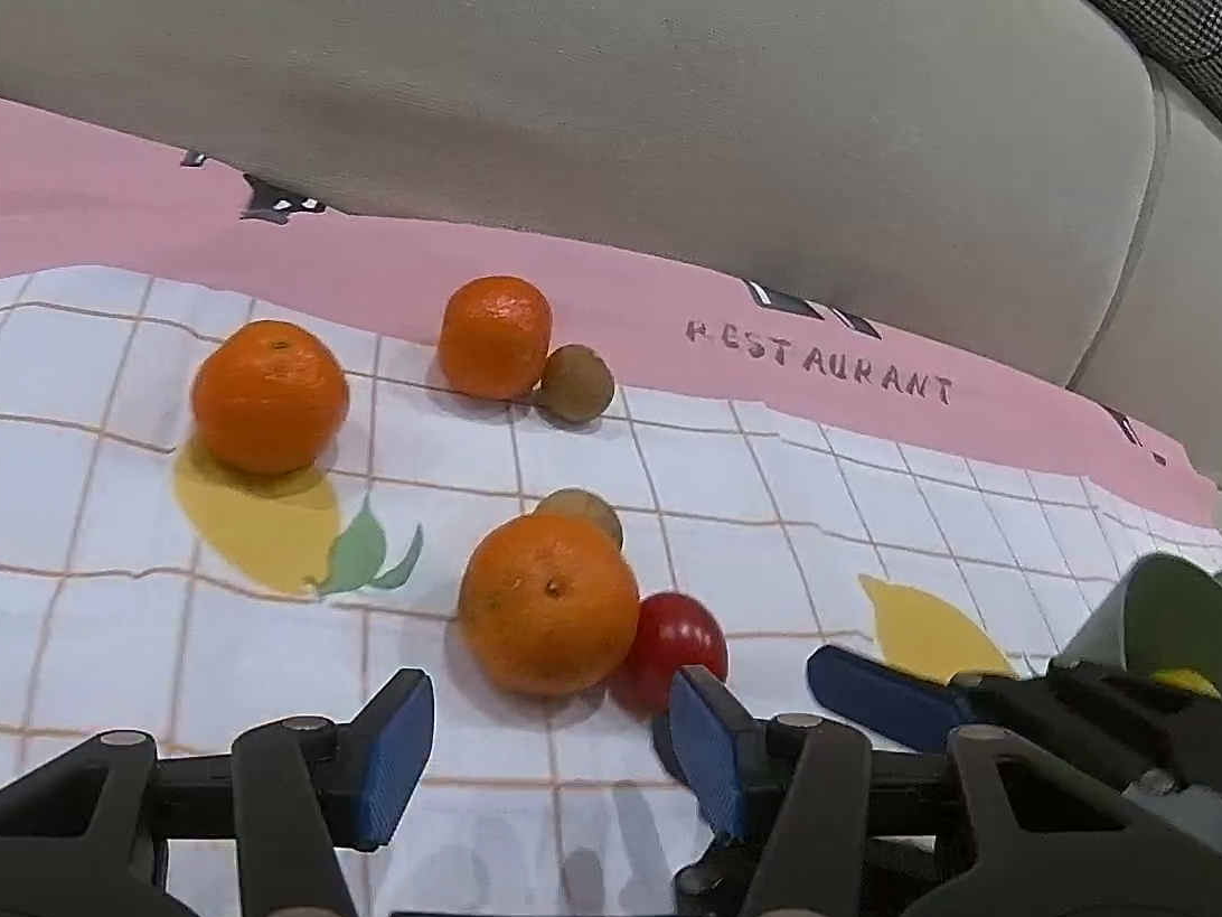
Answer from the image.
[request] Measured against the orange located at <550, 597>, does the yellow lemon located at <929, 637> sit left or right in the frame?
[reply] right
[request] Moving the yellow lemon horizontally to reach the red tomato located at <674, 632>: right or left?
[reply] left
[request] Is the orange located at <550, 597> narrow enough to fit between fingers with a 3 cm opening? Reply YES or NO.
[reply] NO
